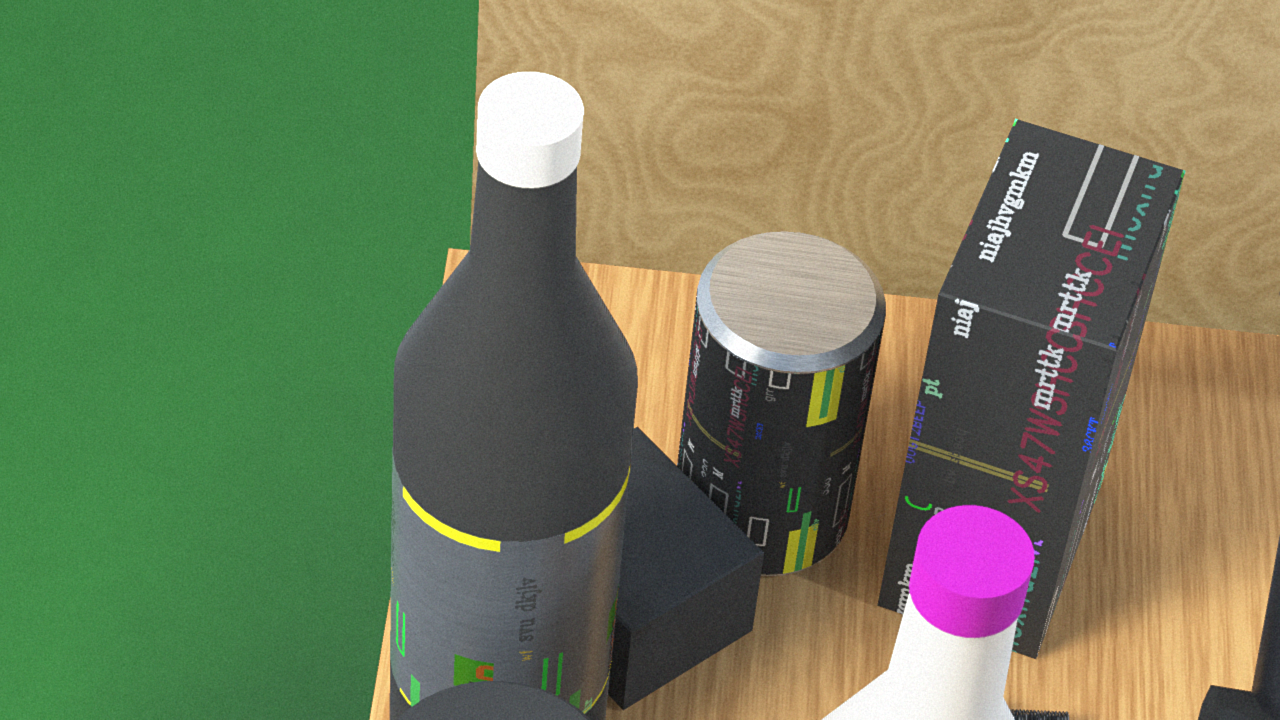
Q1. In terms of depth, which comes first from the camera: the box seen at <1034, 353> or the point at <339, 231>?
Options: the point at <339, 231> | the box seen at <1034, 353>
A1. the box seen at <1034, 353>

Q2. Give me the depth of the can seen at <782, 390>.
Options: 112.7 cm | 229.6 cm
A2. 112.7 cm

Q3. Estimate the distance from the camera to the point at <694, 461>.
Options: 351.1 cm | 118.2 cm | 203.7 cm
A3. 118.2 cm

Q4. Along the viewing direction, how far away is the point at <40, 429>?
Options: 213.1 cm | 98.1 cm
A4. 213.1 cm

Q5. Determine whether the bottle seen at <512, 433> is located at a distance greater than 200 cm from the camera.
Options: Yes | No
A5. No

Q6. What's the depth of the point at <740, 549> in this frame?
Options: 244.1 cm | 115.7 cm
A6. 115.7 cm

Q7. Tell me which of the point at <185, 165> and the point at <546, 533> sits nearer to the lens.
Options: the point at <185, 165> | the point at <546, 533>
A7. the point at <546, 533>

